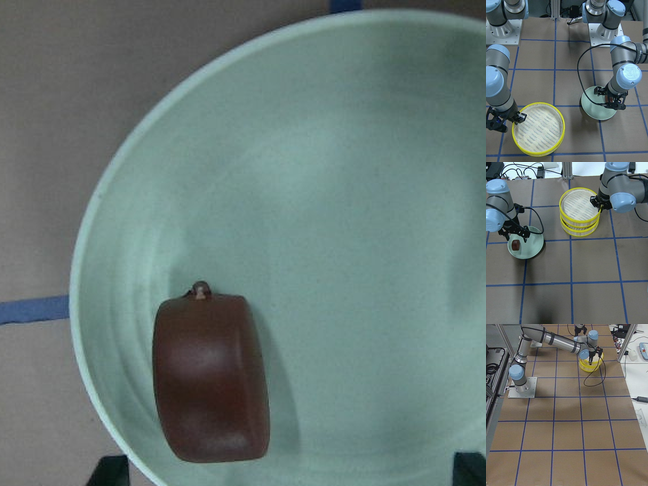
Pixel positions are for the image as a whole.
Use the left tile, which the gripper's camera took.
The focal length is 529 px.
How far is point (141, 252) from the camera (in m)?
0.187
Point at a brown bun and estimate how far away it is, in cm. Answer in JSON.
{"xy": [212, 378], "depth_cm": 16.9}
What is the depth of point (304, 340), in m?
0.204
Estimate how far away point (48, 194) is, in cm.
19.0
